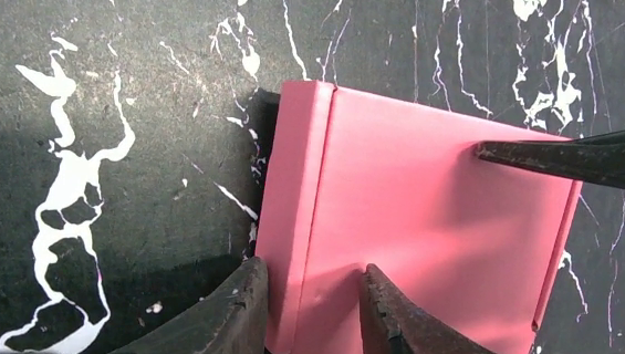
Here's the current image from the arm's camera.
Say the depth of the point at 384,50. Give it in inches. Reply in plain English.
Looking through the camera, the point at 384,50 is about 7.1 in away.
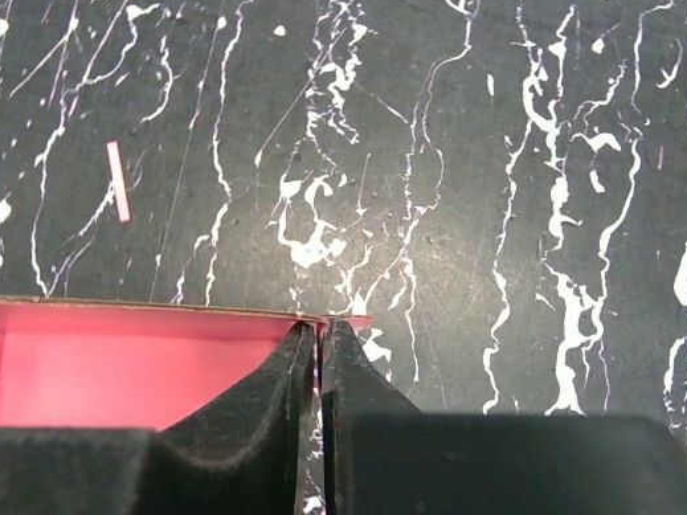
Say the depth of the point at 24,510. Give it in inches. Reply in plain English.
Looking through the camera, the point at 24,510 is about 1.2 in away.
